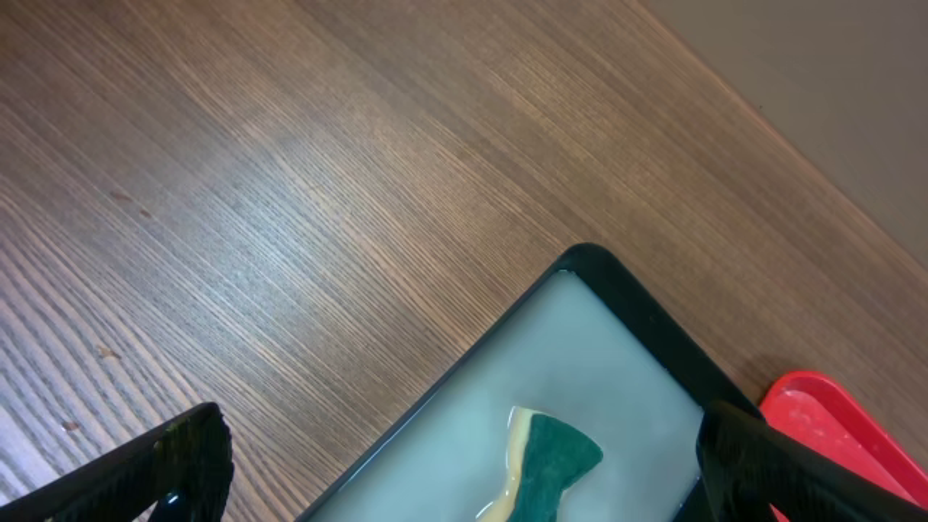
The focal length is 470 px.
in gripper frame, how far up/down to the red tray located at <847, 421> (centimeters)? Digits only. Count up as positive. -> -19.9
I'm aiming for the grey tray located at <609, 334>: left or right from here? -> right
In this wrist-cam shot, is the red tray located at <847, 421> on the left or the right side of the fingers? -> right
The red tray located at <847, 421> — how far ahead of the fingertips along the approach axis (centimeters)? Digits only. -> 20.2
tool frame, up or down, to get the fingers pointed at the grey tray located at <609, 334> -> down
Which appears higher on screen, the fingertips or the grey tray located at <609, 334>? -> the grey tray located at <609, 334>
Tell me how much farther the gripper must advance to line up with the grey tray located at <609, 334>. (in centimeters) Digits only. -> 21.1
